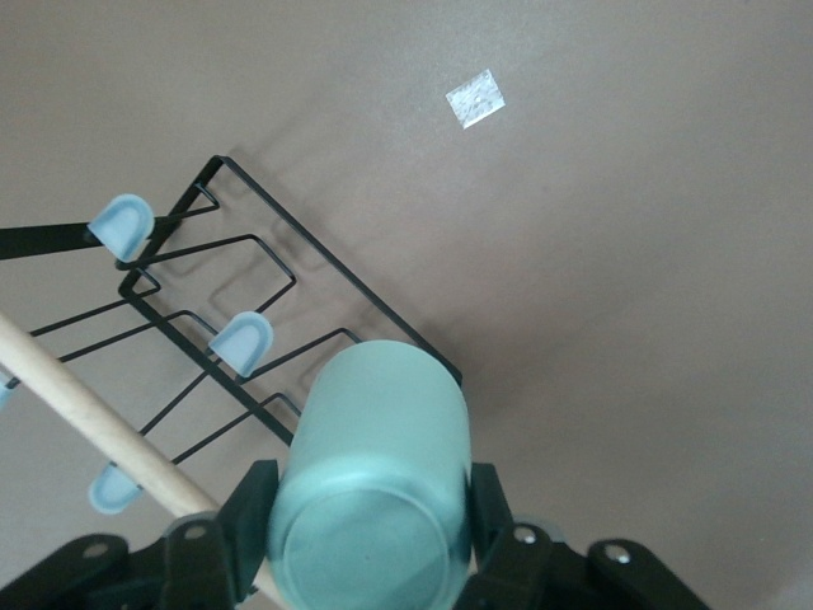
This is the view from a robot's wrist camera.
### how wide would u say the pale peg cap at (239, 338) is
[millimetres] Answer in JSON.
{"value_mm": 24}

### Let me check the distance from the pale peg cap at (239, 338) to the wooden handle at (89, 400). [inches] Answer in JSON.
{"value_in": 2.5}

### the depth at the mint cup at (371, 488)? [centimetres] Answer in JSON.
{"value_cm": 12.8}

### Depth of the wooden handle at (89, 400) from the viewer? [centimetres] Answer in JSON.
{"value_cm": 19.3}

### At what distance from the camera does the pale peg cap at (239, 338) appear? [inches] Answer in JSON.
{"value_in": 7.9}

